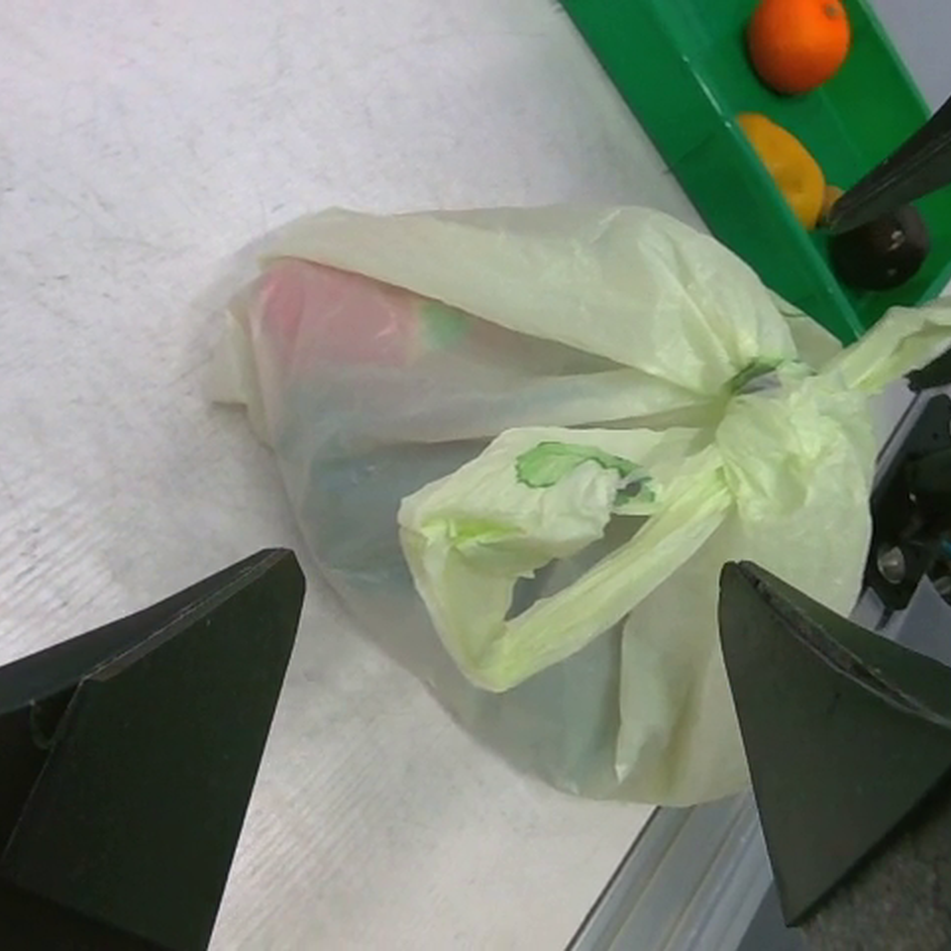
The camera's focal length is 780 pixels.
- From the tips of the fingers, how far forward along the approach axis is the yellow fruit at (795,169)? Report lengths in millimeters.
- around 388 mm
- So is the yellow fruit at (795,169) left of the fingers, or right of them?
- right
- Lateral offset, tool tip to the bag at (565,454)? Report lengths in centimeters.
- right 1.2 cm
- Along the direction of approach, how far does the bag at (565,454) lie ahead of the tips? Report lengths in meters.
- around 0.049 m
